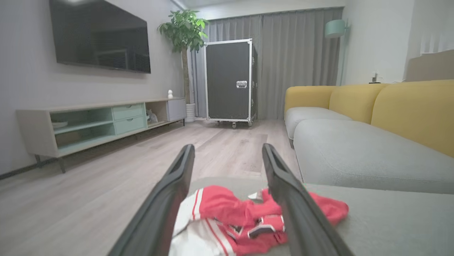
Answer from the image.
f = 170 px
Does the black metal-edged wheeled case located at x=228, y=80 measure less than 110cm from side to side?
yep
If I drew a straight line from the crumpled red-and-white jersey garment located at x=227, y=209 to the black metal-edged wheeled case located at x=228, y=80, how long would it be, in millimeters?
2483mm
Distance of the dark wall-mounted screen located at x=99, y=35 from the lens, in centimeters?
173.9cm
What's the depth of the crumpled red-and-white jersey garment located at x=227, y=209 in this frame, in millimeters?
282mm
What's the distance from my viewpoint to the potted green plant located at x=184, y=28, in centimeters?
283.6cm
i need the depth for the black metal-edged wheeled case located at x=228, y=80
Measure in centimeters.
257.7cm
